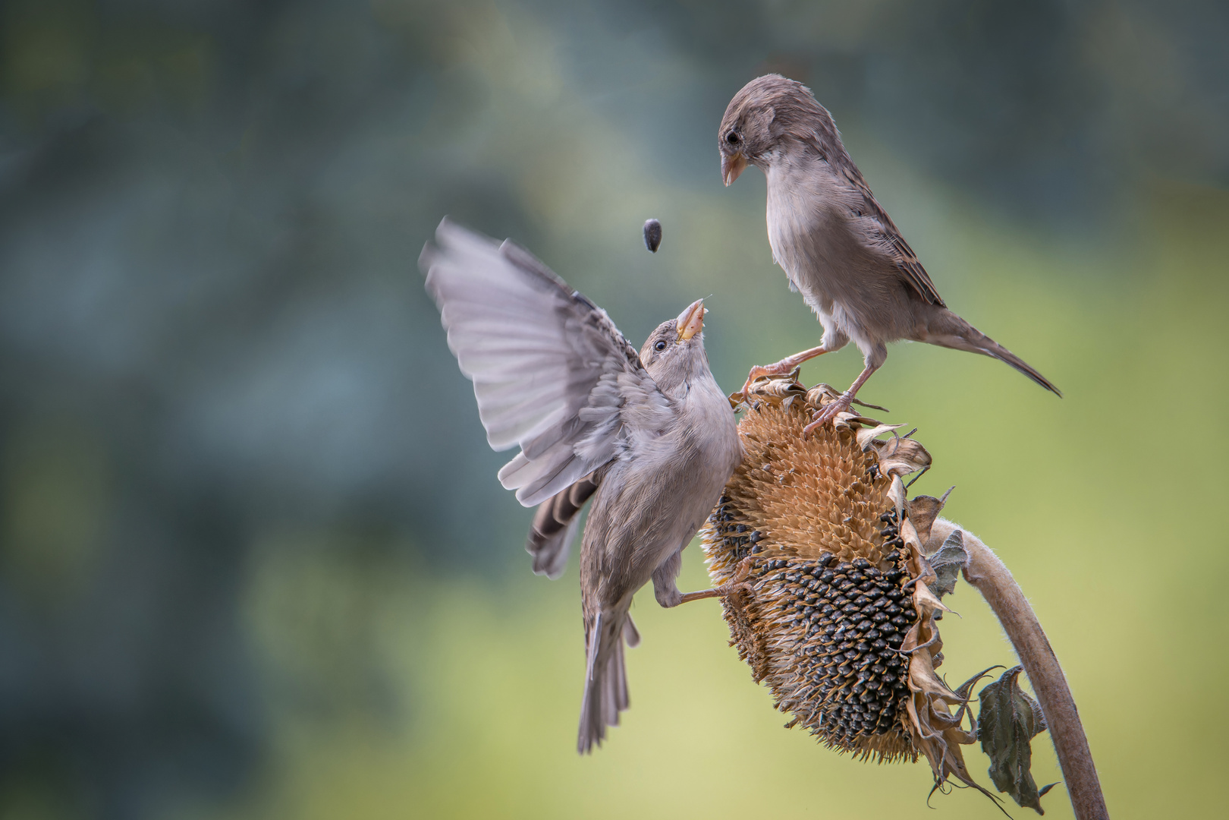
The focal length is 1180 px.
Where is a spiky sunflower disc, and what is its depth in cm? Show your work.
Pixel: (834, 578)
Edges: (771, 383), (892, 758)
Apparent size = √((892 − 771)² + (758 − 383)²) = 394 px
Real size ≈ 12.5 cm
Depth = focal length × real size ÷ apparent size = 1180 × 12.5 ÷ 394 = 37.4 cm
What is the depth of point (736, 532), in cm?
40.9
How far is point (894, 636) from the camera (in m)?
0.36
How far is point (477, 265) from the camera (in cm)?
36.8
